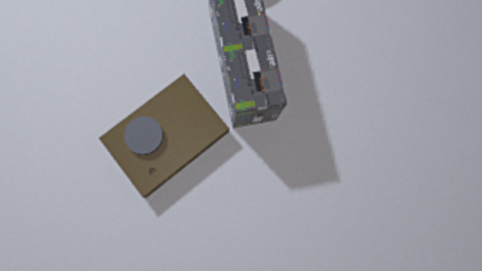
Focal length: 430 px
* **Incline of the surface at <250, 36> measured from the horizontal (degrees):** 0
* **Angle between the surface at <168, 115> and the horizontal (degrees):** 0
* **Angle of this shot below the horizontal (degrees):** 80
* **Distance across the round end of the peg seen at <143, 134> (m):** 0.040
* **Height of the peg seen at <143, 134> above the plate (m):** 0.007
